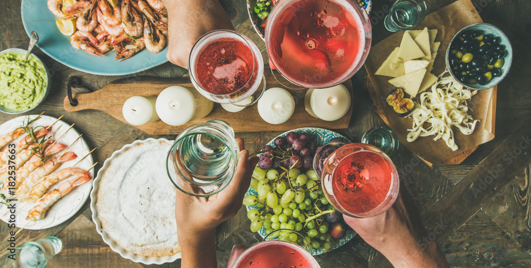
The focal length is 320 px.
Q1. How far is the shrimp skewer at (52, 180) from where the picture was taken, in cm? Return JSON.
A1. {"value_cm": 58.4}

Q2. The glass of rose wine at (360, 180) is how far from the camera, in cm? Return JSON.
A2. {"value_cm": 41.0}

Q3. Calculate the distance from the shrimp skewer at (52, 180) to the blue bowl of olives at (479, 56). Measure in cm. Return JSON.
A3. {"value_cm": 77.4}

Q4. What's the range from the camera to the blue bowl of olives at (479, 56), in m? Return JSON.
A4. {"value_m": 0.535}

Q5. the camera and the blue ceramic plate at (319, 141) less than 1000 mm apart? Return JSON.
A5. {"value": true}

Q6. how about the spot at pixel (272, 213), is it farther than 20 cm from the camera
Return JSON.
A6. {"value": true}

